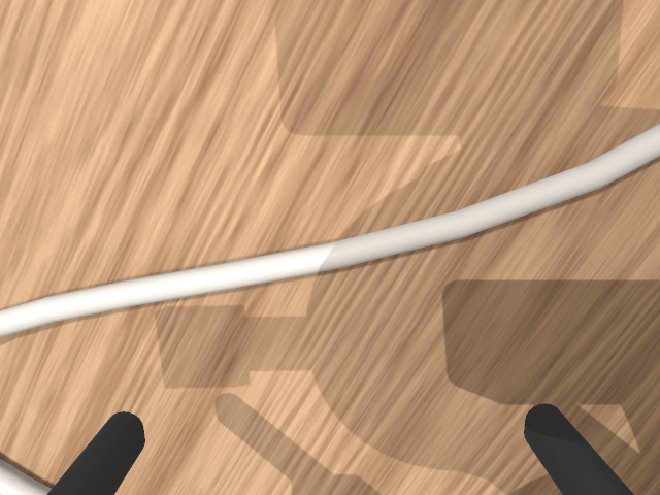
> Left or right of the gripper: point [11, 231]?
Left.
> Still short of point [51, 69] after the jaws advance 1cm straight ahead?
Yes.
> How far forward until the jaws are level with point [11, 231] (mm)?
29mm.
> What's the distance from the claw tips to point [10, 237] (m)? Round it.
0.10m.
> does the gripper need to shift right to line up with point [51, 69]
No.
